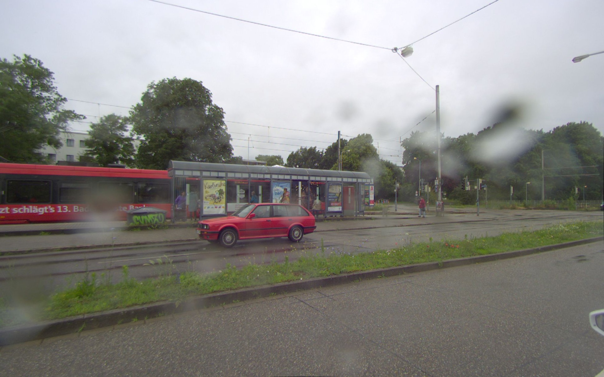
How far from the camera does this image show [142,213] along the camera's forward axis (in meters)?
14.2

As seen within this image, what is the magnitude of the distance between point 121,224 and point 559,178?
87.4 meters

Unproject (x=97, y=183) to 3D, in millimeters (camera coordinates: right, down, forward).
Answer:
(-12116, -424, 18127)

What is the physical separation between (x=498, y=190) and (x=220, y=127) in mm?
56976

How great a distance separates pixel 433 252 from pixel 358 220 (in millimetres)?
12173

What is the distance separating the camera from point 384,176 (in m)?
72.2

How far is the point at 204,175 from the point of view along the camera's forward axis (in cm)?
1594

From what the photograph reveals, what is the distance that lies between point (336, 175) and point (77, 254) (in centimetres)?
1573

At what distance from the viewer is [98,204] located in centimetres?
1807

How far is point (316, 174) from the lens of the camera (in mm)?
19604

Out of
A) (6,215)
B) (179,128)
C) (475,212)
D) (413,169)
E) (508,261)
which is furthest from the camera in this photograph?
(413,169)

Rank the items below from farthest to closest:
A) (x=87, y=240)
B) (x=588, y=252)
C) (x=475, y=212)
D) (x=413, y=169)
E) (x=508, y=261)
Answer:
(x=413, y=169)
(x=475, y=212)
(x=87, y=240)
(x=588, y=252)
(x=508, y=261)

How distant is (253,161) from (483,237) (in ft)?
166

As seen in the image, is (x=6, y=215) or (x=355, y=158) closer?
(x=6, y=215)

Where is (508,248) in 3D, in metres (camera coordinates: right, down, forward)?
(5.09, 1.39, 7.73)

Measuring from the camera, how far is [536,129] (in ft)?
234

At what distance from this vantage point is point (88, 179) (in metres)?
17.9

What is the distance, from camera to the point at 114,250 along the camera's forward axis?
18.3 meters

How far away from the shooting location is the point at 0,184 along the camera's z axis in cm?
1585

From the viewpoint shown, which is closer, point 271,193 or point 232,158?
point 271,193

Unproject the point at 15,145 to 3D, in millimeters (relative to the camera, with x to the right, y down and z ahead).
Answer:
(-30952, -4676, 33184)

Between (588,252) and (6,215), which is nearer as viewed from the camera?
(588,252)

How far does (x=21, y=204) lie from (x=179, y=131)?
95.2ft
